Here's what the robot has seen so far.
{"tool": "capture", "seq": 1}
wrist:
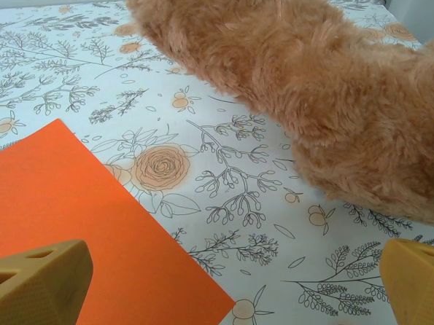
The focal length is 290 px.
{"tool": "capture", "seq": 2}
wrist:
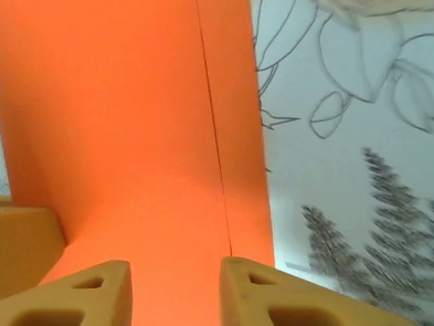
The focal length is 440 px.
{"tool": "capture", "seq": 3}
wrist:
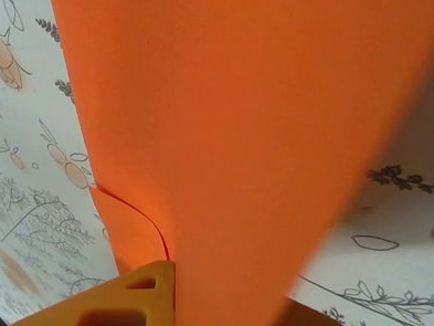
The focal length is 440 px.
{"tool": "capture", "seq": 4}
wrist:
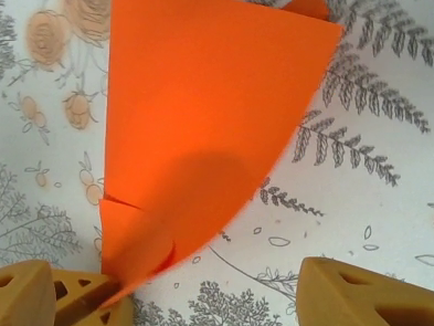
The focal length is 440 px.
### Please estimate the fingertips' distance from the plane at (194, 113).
0.082 m

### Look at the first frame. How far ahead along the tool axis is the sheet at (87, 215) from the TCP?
0.070 m

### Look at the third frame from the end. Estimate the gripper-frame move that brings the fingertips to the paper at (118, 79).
left 0.016 m; up 0.028 m; forward 0.048 m

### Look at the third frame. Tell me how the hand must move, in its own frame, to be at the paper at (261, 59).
right 0.013 m; up 0.050 m; back 0.002 m

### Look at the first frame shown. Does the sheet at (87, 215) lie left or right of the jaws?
left

